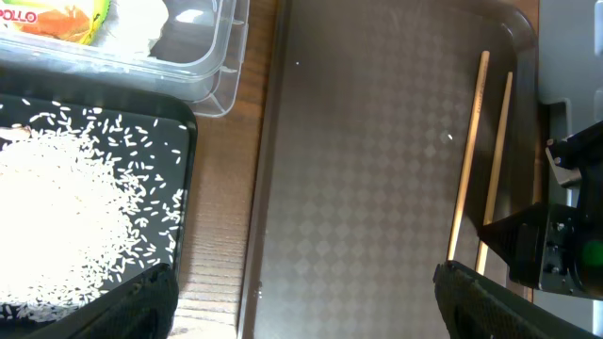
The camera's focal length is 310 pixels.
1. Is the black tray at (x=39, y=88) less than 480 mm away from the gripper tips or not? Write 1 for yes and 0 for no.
1
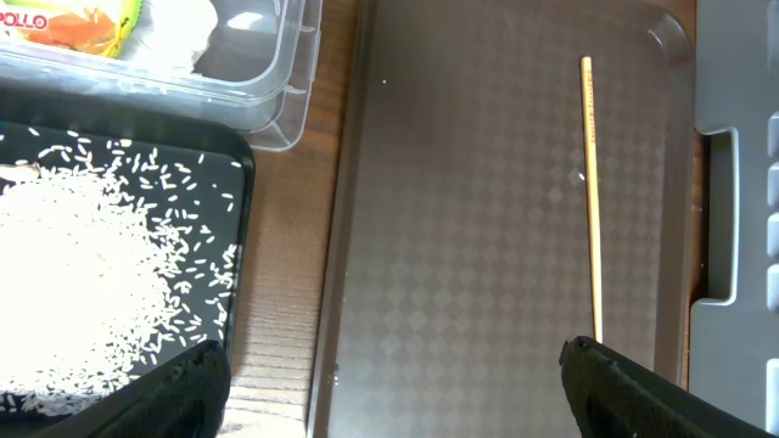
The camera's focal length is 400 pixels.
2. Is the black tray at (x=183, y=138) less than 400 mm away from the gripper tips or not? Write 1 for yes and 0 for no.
1
